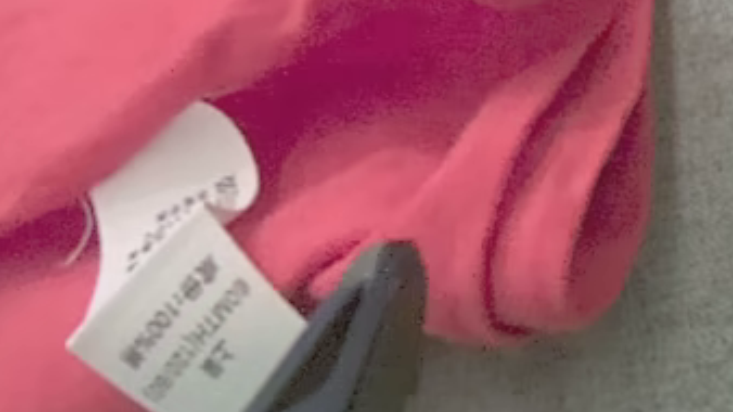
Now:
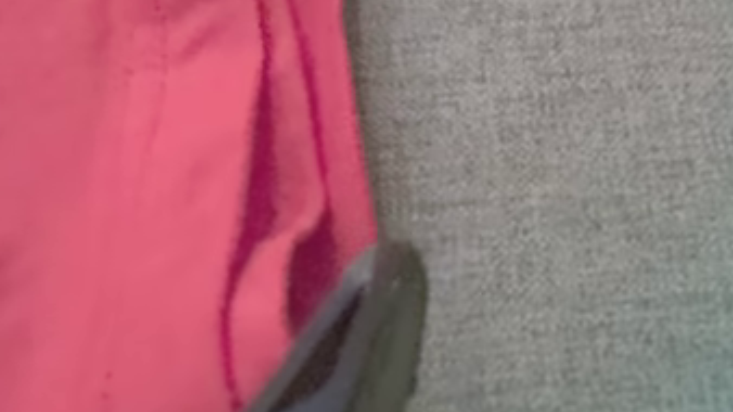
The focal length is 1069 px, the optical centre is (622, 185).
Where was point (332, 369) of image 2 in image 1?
on the gripper
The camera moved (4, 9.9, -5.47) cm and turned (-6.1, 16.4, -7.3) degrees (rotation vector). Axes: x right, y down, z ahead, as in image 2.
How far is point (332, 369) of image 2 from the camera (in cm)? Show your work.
In image 1: it moves with the camera, so can't triangulate
Depth ≈ 8.9 cm
